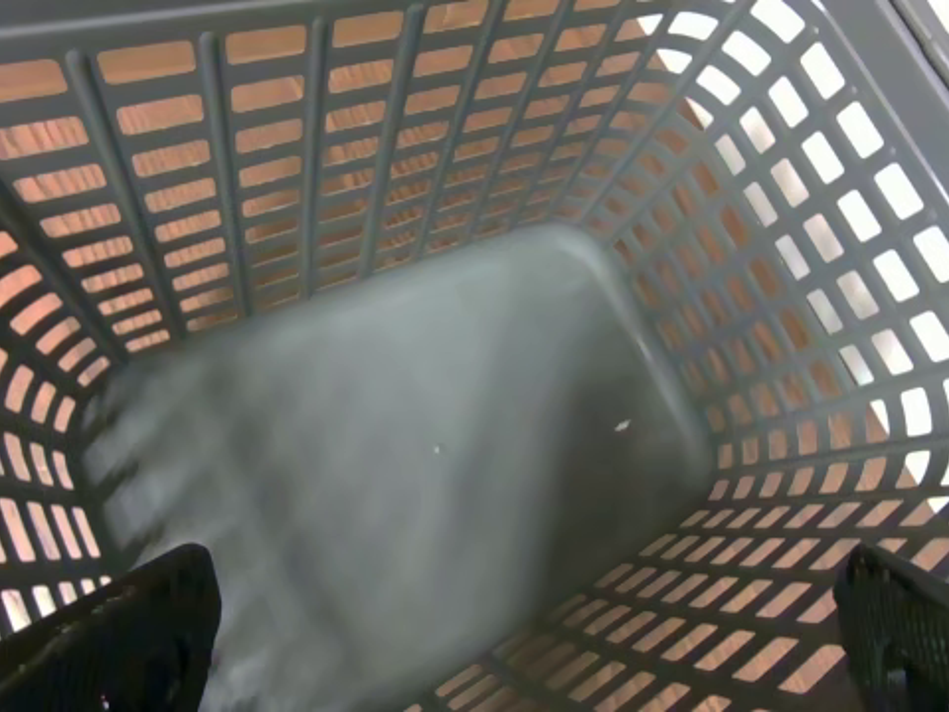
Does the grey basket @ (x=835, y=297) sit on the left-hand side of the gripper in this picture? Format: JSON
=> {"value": false}
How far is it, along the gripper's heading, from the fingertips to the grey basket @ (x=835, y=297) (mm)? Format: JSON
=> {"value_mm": 263}
